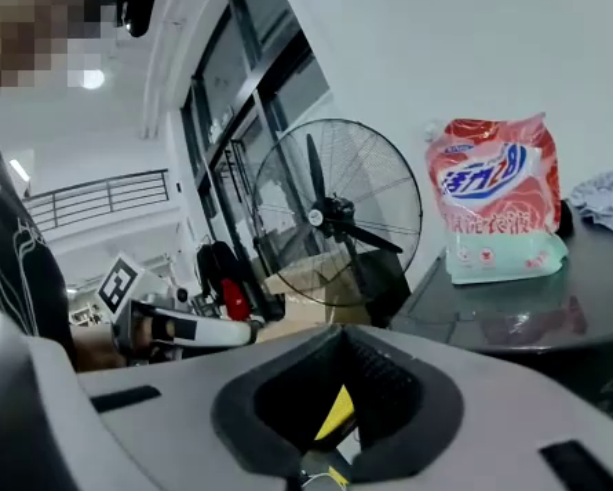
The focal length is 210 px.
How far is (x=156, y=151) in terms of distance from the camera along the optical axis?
425.1cm

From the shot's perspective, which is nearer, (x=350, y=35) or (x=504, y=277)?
(x=504, y=277)

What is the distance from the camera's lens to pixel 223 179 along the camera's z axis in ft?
10.23

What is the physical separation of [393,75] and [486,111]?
444 millimetres

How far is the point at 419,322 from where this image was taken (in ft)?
0.78

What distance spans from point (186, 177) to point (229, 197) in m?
1.71

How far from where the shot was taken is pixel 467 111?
55.1cm

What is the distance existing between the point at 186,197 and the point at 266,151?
107.42 inches

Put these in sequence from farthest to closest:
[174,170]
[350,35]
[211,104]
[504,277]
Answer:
[174,170]
[211,104]
[350,35]
[504,277]

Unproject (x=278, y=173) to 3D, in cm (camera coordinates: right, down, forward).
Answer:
(-28.1, -70.0, 197.3)

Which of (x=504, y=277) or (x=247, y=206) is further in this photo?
(x=247, y=206)

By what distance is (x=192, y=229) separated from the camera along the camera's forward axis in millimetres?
4093

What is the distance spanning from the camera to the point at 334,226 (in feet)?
2.77

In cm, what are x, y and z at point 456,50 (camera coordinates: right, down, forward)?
(55.8, -77.1, 47.6)

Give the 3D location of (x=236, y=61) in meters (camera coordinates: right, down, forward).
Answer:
(-1.037, -2.381, 2.157)

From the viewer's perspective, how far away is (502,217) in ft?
0.62

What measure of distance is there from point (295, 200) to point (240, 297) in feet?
6.74

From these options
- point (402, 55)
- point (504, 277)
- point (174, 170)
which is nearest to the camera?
point (504, 277)

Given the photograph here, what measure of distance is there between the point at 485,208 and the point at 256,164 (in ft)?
7.96

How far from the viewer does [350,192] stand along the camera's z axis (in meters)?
0.84

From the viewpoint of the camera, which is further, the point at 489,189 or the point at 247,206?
the point at 247,206

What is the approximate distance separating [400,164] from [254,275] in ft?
9.76

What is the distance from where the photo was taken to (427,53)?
55.8 cm
